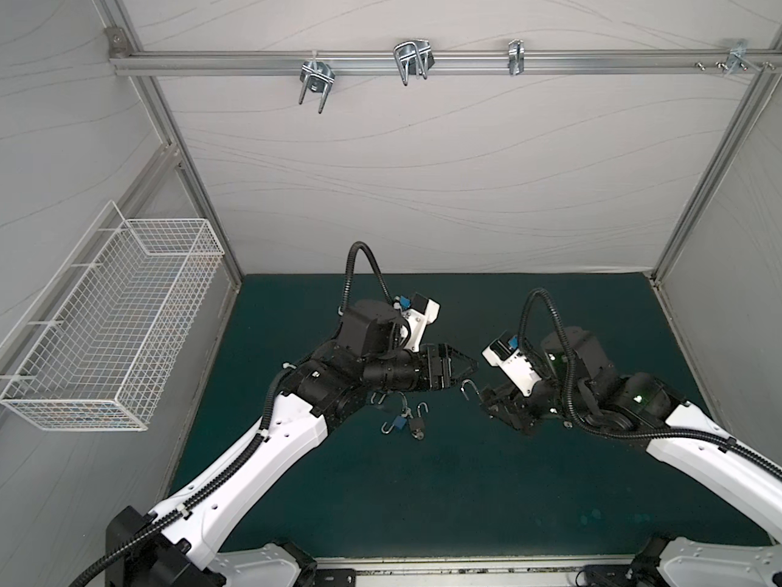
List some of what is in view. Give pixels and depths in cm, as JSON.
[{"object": "dark padlock", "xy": [418, 431], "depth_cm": 94.2}]
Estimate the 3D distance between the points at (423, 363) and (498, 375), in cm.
11.3
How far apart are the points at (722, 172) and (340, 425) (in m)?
1.008
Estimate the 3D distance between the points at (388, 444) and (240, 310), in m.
0.574
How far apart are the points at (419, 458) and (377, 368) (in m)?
0.388
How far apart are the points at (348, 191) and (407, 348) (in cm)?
58.4
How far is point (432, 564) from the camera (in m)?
0.790
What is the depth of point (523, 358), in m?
0.642
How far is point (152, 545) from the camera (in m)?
0.446
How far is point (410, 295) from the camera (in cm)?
67.2
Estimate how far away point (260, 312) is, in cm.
116.7
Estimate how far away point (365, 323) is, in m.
0.547
